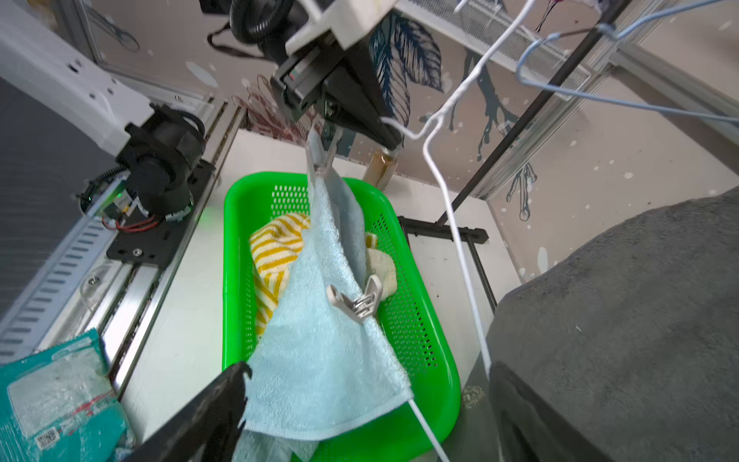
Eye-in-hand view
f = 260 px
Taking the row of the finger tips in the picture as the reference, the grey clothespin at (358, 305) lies above it.
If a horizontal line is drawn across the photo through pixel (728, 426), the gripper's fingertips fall above it.
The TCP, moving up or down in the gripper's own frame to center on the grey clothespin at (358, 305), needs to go 5.0 cm down.
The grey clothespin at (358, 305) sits 19.8 cm from the camera.
